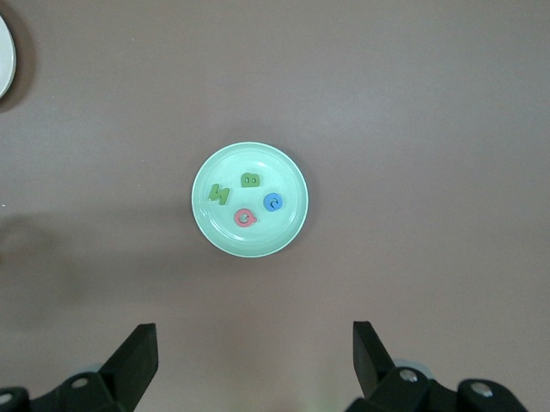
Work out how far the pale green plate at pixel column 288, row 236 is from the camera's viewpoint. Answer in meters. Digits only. 0.578
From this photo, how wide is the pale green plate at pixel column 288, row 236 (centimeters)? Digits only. 19.8
